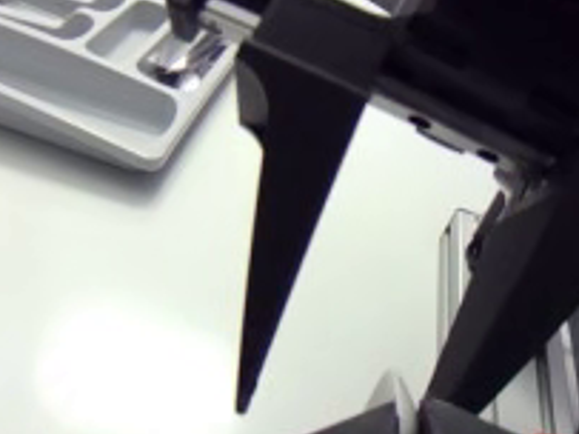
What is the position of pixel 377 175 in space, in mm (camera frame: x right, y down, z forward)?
(77, -37, 567)

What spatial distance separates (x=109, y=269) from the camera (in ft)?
1.376

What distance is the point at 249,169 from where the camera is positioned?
530 millimetres

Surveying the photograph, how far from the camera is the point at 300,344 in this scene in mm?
414

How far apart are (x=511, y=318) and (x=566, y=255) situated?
2.1 centimetres

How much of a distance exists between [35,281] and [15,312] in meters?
0.028

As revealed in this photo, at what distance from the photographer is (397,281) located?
1.565 feet

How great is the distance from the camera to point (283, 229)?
0.481 feet

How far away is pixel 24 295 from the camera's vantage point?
15.23 inches

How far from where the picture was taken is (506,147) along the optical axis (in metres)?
0.158

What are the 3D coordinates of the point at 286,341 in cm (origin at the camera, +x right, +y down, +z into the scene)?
(-0.3, 7.9, 41.2)

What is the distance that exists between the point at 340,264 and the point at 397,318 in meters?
0.060

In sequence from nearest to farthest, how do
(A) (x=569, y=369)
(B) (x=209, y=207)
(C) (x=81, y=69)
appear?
(A) (x=569, y=369) → (B) (x=209, y=207) → (C) (x=81, y=69)

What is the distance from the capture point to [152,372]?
37.2 centimetres

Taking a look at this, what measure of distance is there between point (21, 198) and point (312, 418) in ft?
0.851

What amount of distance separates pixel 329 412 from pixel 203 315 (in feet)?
0.332

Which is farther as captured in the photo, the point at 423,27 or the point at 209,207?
the point at 209,207

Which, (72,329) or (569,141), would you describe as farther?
(72,329)

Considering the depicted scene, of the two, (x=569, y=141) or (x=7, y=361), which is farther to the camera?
(x=7, y=361)

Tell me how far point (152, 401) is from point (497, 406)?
0.204 m

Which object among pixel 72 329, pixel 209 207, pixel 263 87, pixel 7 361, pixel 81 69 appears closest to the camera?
pixel 263 87

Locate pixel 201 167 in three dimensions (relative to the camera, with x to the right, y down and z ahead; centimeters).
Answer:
(-7.2, -4.0, 51.9)

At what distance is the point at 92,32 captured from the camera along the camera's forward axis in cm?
54.1
